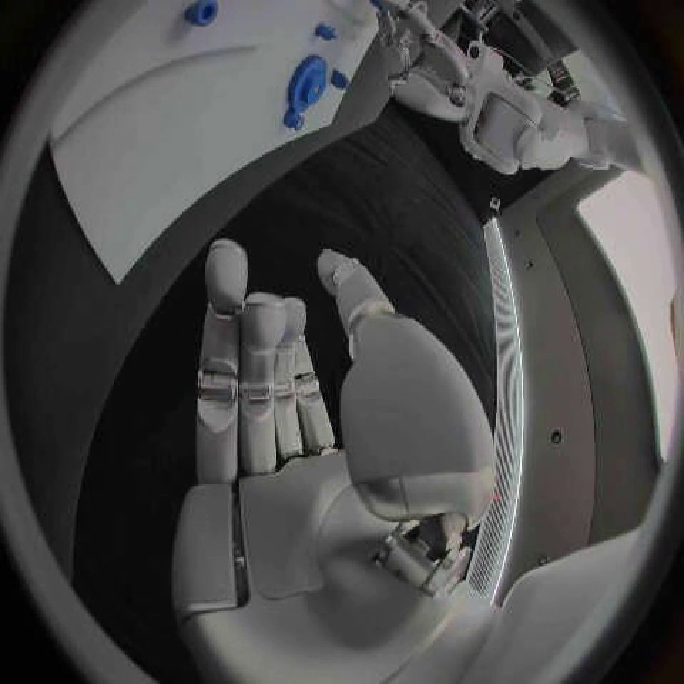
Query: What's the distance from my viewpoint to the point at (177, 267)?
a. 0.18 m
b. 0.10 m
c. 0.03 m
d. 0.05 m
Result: a
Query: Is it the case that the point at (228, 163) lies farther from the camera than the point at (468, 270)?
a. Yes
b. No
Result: b
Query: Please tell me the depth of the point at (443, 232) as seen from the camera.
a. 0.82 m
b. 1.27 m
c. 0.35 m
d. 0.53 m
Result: b
